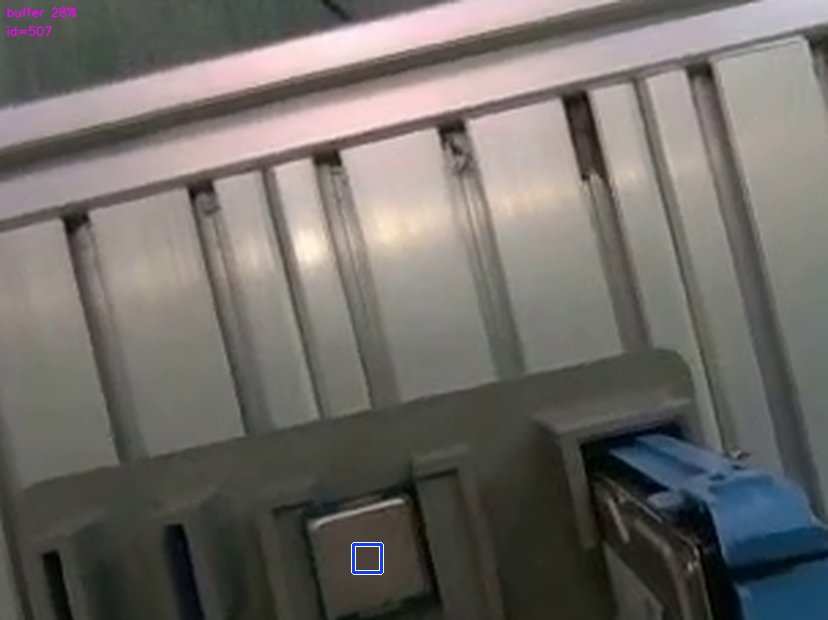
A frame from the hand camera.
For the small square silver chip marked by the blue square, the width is 0.03 m.
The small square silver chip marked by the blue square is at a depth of 0.32 m.
